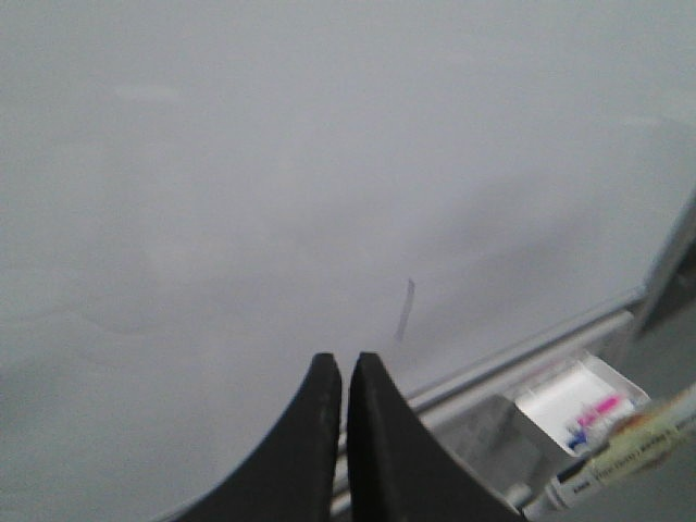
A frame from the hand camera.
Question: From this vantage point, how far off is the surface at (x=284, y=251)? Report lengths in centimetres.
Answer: It's roughly 26.0 cm from the lens.

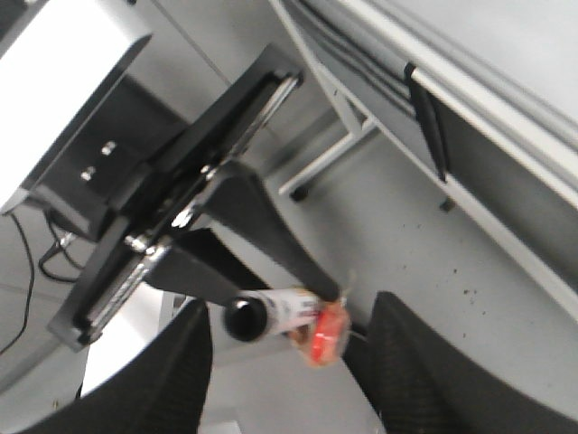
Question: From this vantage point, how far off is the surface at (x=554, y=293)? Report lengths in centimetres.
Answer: It's roughly 60.5 cm from the lens.

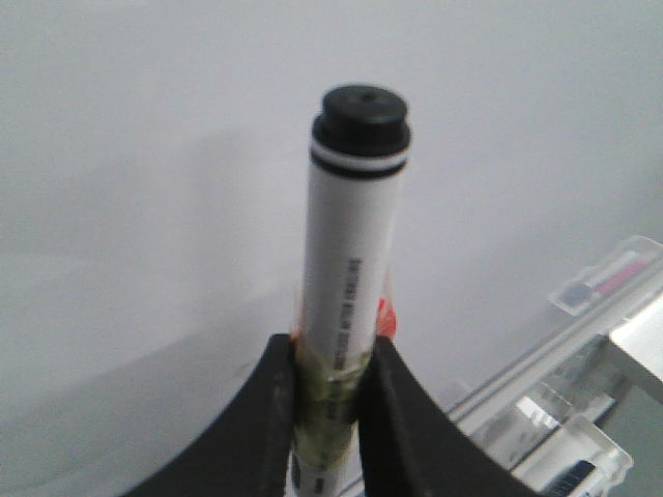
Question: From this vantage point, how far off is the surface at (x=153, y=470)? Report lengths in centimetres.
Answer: It's roughly 18.1 cm from the lens.

